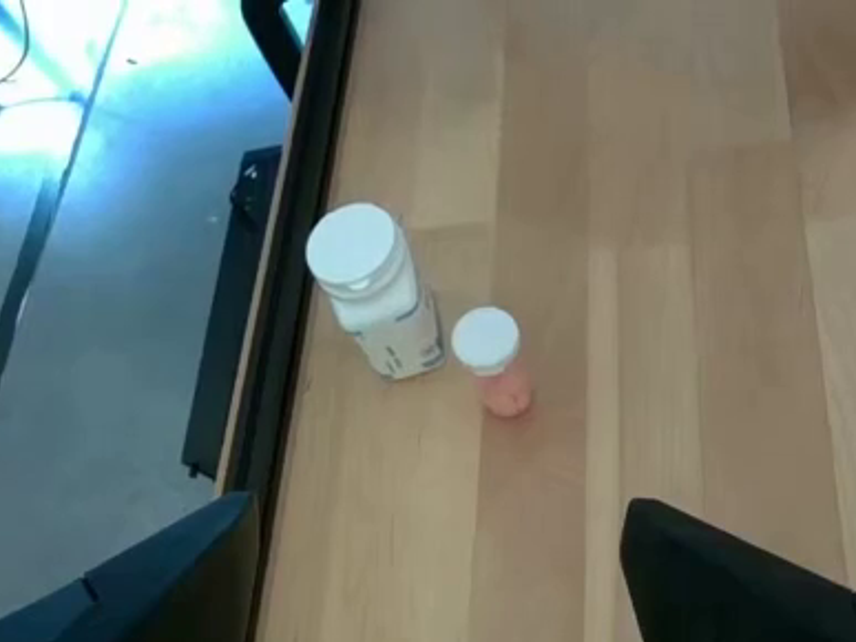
1. In the wrist view, how should the gripper be shifted to sit in line with the white bottle located at <359, 253>? Measure in inches.
About 0.7 in left and 0.6 in up.
2. Teleop check — nudging the hand 4 in forward, would it still be short of the white bottle located at <359, 253>? Answer yes or no.
yes
3. distance from fingertips to the small pink bottle located at <487, 330>? Measure in inches.
The gap is 7.2 in.
